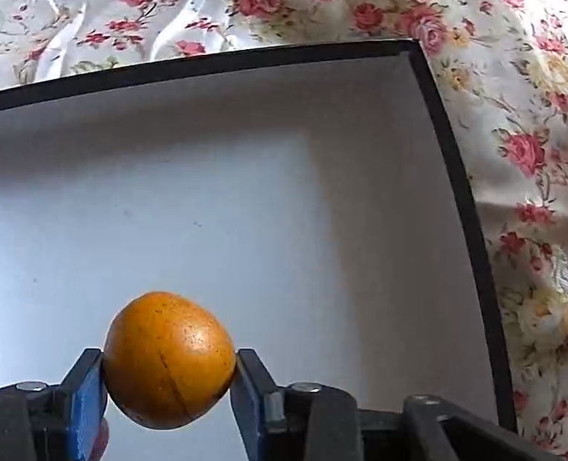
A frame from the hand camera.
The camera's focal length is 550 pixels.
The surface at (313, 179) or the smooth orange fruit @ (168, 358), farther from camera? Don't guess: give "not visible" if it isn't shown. The surface at (313, 179)
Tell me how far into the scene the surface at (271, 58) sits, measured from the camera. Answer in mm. Approximately 215 mm
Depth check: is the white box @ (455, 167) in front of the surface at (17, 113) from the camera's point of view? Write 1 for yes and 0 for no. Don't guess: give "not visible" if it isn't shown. 0
